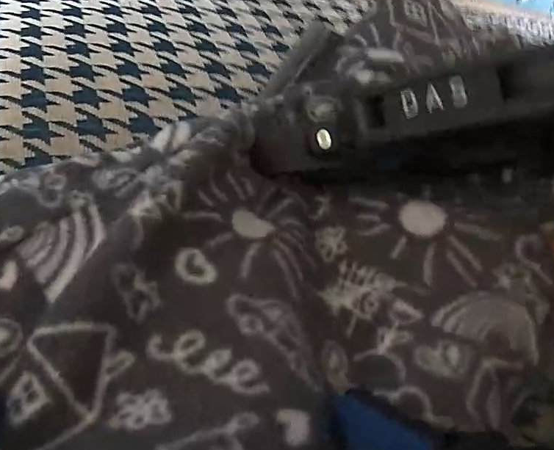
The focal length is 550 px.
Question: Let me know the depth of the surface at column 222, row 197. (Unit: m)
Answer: Approx. 0.185 m

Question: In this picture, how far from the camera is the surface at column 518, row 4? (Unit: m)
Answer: Approx. 0.583 m

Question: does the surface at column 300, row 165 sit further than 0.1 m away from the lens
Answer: Yes

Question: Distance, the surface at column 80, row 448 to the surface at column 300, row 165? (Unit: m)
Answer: Approx. 0.115 m

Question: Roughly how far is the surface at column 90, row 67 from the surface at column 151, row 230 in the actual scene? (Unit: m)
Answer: Approx. 0.151 m

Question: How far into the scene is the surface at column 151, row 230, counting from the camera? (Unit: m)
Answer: Approx. 0.164 m

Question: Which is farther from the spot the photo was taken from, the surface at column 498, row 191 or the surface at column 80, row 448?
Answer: The surface at column 498, row 191

